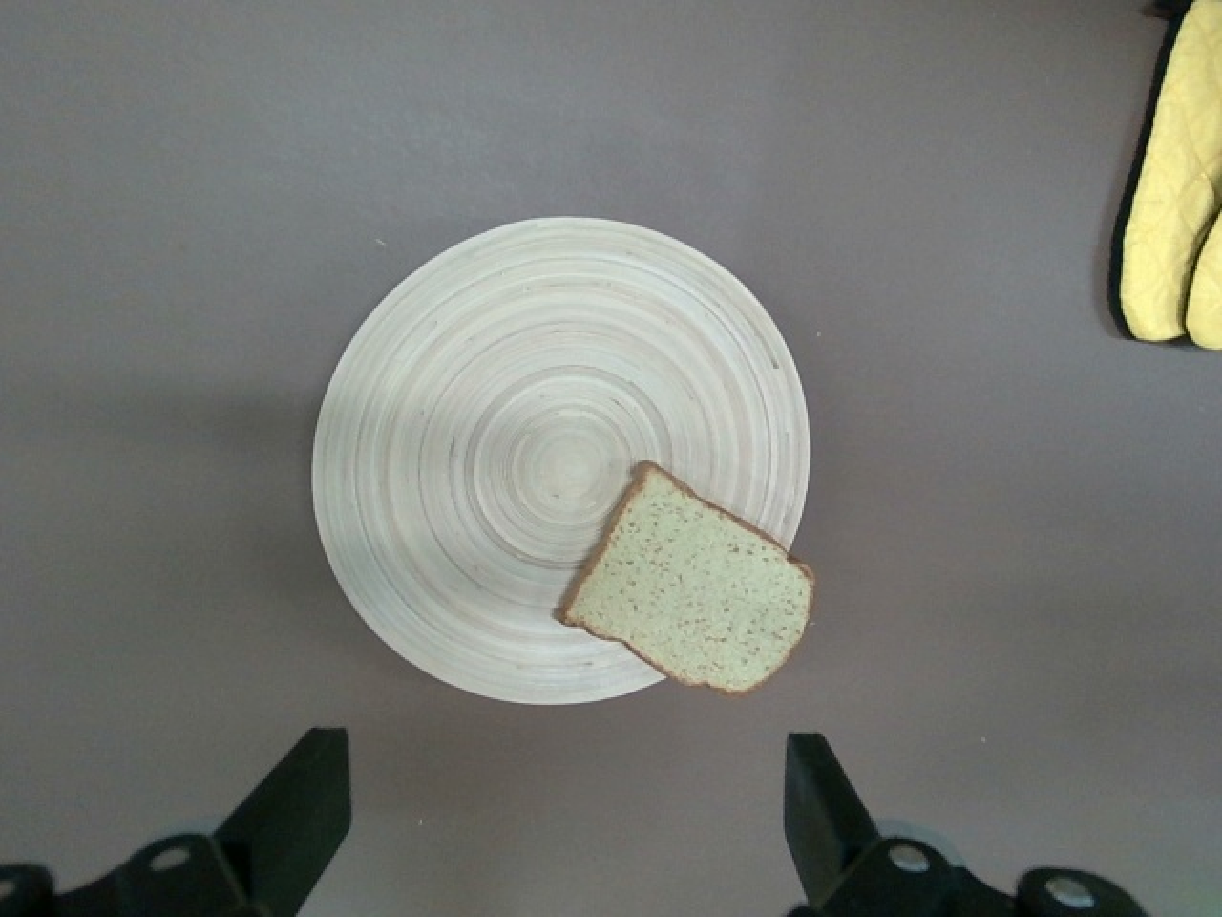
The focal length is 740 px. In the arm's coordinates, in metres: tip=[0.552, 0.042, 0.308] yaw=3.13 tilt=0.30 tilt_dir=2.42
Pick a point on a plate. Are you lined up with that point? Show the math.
Plate: at (558, 352)
Where the gripper would land: (485, 433)
Gap right in the image ≈ 0.047 m
Gap up in the image ≈ 0.048 m
Image right, in the arm's axes = (cos(yaw), sin(yaw)) = (cos(3.13), sin(3.13)) = (-1.000, 0.012)
Image up, in the arm's axes = (-sin(yaw), cos(yaw)) = (-0.012, -1.000)
Move = gap right * image right + gap up * image up = 0.047 * (-1.000, 0.012) + 0.048 * (-0.012, -1.000) = (-0.048, -0.047) m
Goal = tip + move = (0.552, 0.042) + (-0.048, -0.047) = (0.504, -0.005) m
Distance to move = sqrt((-0.048)^2 + (-0.047)^2) = 0.067 m
Lined up (within 0.02 m)? 0.067 >= 0.02, so no
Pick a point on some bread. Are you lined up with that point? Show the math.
Bread: at (684, 583)
Where the gripper would land: (485, 433)
Gap right in the image ≈ 0.116 m
Gap up in the image ≈ -0.096 m
Image right, in the arm's axes = (cos(yaw), sin(yaw)) = (cos(3.13), sin(3.13)) = (-1.000, 0.012)
Image up, in the arm's axes = (-sin(yaw), cos(yaw)) = (-0.012, -1.000)
Move = gap right * image right + gap up * image up = 0.116 * (-1.000, 0.012) + (-0.096) * (-0.012, -1.000) = (-0.115, 0.097) m
Goal = tip + move = (0.552, 0.042) + (-0.115, 0.097) = (0.437, 0.139) m
Distance to move = sqrt((-0.115)^2 + 0.097^2) = 0.150 m
Lined up (within 0.02 m)? 0.150 >= 0.02, so no
